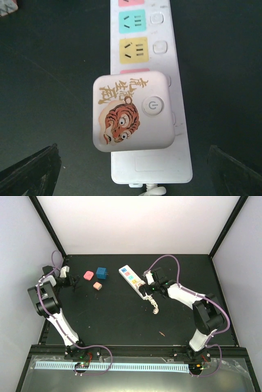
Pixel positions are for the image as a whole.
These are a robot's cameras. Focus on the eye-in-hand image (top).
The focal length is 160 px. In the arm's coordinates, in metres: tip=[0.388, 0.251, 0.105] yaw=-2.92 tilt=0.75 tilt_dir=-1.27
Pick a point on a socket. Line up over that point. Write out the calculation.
Socket: at (163, 171)
Where the gripper would land: (135, 153)
Gap right in the picture ≈ 0.023 m
Gap up in the picture ≈ -0.018 m
Picture right, in the arm's axes = (cos(yaw), sin(yaw)) = (cos(-2.92), sin(-2.92)) = (-0.976, -0.220)
Picture up, in the arm's axes = (-sin(yaw), cos(yaw)) = (0.220, -0.976)
Move = gap right · picture right + gap up · picture up = 0.023 · (-0.976, -0.220) + (-0.018) · (0.220, -0.976) = (-0.026, 0.013) m
Goal = tip + move = (0.388, 0.251) + (-0.026, 0.013) = (0.362, 0.264) m
Length of the move = √((-0.026)² + 0.013²) = 0.029 m
Lined up already (within 0.02 m)? 0.029 ≥ 0.02, so no
